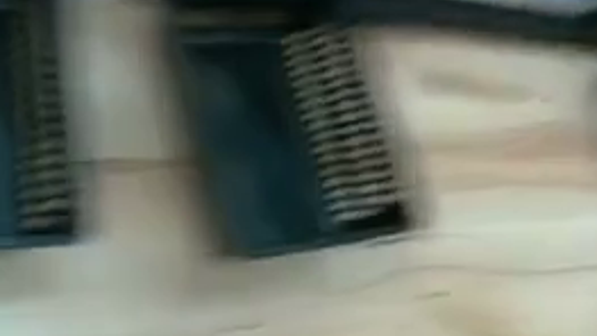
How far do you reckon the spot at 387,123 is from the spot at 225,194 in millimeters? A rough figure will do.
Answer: 96 mm.
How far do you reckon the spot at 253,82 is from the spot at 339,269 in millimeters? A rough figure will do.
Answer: 117 mm.
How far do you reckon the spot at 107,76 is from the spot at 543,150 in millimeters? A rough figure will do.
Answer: 317 mm.
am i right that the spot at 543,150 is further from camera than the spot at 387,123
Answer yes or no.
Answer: Yes.
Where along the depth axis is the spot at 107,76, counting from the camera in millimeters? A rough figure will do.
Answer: 387 mm.
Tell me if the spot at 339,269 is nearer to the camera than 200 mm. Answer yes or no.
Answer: No.
